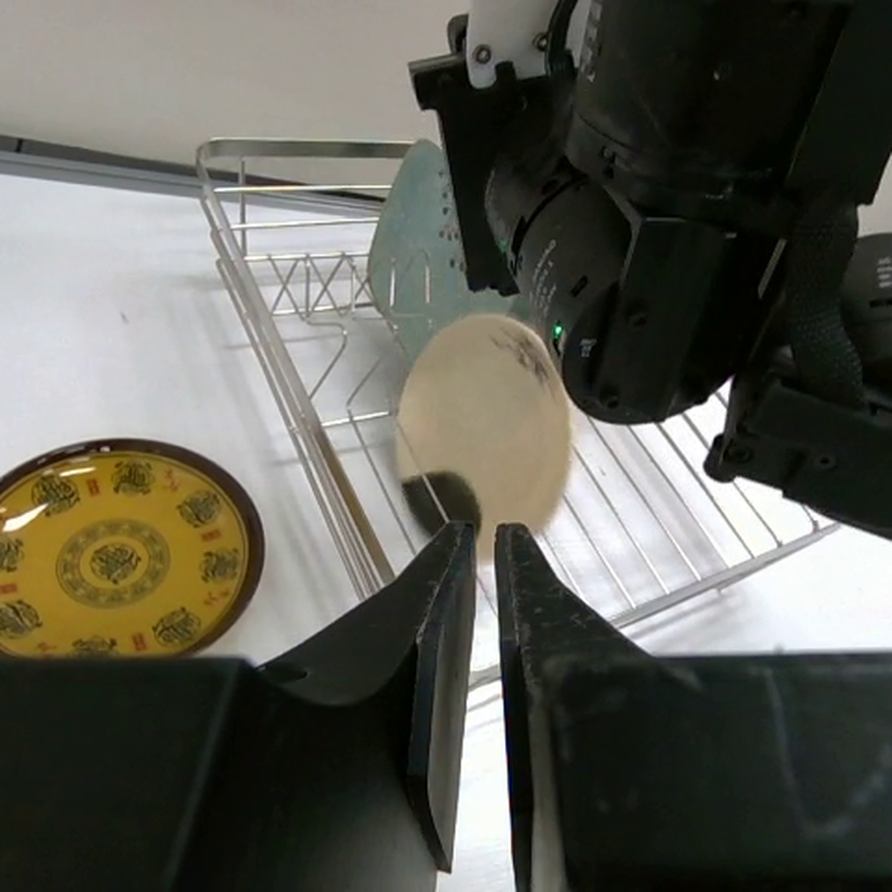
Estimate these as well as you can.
Question: How far are the fingers' ends from the yellow plate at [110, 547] in cm? Reply in plain English.
Answer: roughly 32.8 cm

Question: Is the rack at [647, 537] to the gripper's left or to its right? Reply in plain English.
Answer: Right, as far as I can tell.

